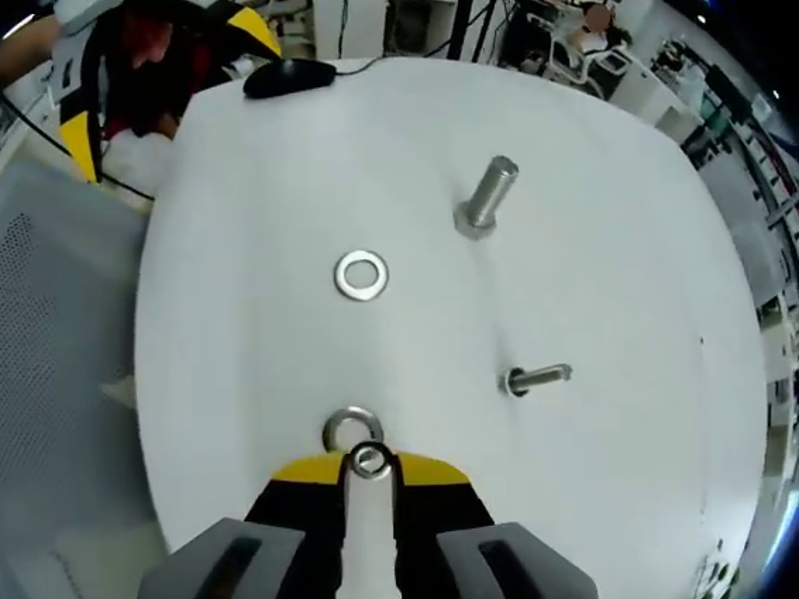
Can you estimate how wide the small washer @ column 368, row 293 actually is? Report lengths in cm. Leave out the unit.
Answer: 3.5
Estimate the camera's range to the small washer @ column 368, row 293. Report lengths in cm. Leave out the unit.
Answer: 18.9
